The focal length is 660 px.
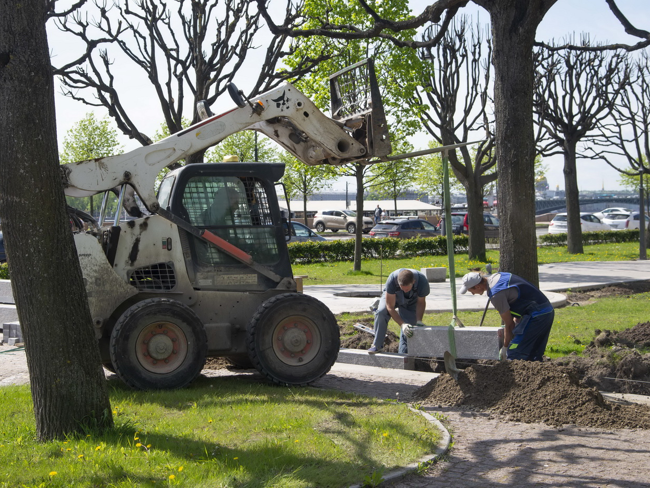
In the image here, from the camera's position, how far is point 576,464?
16.0ft

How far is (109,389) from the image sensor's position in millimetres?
6811

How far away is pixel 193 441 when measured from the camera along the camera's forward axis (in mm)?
4973

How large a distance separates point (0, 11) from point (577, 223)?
79.3ft

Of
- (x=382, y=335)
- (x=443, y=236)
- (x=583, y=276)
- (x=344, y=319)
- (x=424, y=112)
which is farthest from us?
(x=443, y=236)

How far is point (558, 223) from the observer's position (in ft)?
122

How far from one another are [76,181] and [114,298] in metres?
1.33

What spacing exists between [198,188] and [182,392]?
2288 mm

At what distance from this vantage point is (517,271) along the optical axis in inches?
333

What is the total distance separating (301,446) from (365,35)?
6.48 m

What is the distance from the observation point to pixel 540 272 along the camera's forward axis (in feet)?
63.1

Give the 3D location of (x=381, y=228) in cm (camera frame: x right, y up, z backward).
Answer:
(263, 70, -3094)

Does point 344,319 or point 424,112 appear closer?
point 344,319

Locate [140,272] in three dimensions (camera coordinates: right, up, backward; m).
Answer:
(-2.04, -0.31, -7.35)

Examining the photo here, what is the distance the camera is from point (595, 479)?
4.56 meters

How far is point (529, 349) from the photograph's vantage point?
7.44 meters

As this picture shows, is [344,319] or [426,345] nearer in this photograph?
[426,345]

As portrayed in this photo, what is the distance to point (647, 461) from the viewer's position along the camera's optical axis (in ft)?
16.0

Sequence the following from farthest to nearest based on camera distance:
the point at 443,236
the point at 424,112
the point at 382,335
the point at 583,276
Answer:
the point at 443,236, the point at 424,112, the point at 583,276, the point at 382,335

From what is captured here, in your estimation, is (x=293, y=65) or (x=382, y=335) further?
(x=293, y=65)

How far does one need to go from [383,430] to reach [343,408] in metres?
0.78

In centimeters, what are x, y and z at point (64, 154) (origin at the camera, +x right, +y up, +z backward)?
(-1428, 490, -3628)

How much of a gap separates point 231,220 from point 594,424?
429 cm
